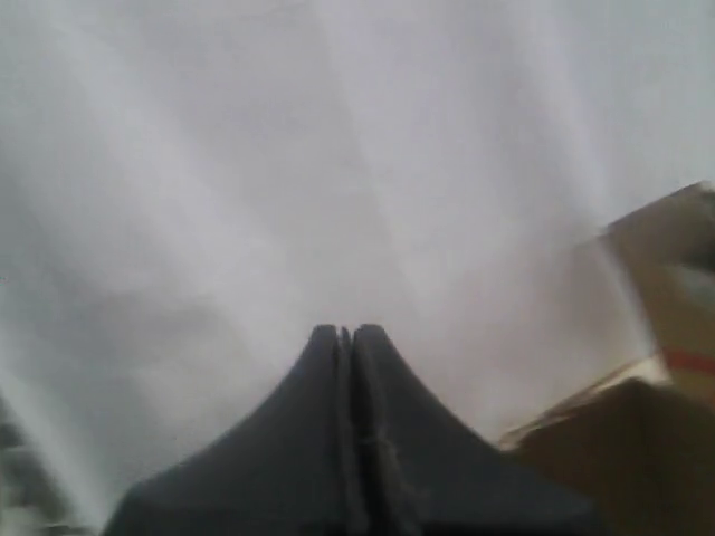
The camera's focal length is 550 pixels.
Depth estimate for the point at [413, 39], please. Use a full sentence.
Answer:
From the viewpoint of this photo, the point at [413, 39] is 22.1 inches away.
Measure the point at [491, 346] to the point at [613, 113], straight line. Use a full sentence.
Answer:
The straight-line distance between the point at [491, 346] and the point at [613, 113] is 12.4 inches.
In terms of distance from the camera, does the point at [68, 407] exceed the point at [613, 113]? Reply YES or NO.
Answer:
NO.
